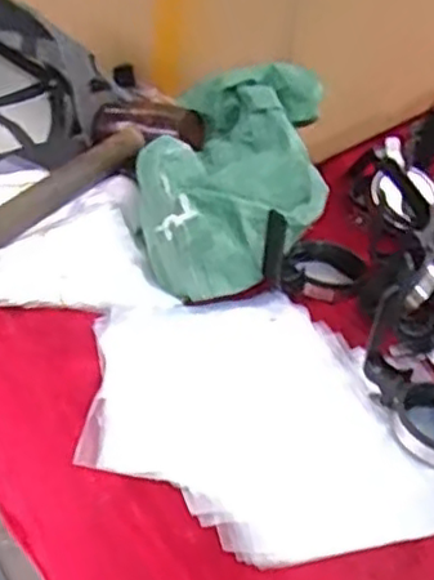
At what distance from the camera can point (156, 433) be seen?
1.732ft

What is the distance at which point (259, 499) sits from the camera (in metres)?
0.49

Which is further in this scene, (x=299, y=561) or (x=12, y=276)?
(x=12, y=276)

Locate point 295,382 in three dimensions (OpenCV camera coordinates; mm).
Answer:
(58, 68, 576)

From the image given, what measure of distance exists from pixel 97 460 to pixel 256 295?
0.726ft

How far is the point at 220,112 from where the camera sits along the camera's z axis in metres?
0.74

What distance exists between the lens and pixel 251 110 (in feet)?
2.33

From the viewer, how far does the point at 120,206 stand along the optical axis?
67.1 centimetres

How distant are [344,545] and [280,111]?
0.37 meters

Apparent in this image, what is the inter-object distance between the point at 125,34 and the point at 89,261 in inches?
33.88

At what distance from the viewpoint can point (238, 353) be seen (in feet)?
1.97

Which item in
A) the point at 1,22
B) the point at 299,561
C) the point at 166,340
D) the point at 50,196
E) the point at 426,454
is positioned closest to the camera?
the point at 299,561

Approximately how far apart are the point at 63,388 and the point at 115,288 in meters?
0.11

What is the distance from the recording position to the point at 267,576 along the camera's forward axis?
1.484 feet

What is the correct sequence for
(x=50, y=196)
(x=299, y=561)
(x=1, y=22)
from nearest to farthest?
(x=299, y=561) < (x=50, y=196) < (x=1, y=22)

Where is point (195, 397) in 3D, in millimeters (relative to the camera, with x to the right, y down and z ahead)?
(-16, 77, 557)

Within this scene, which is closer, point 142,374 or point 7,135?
point 142,374

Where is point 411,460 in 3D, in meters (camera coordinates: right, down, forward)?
(0.134, 0.117, 0.531)

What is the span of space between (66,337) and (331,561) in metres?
0.27

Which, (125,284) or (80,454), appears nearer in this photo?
(80,454)

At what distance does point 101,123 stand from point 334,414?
412 millimetres

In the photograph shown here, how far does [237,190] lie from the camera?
670 mm

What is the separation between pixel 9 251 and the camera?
2.105 ft
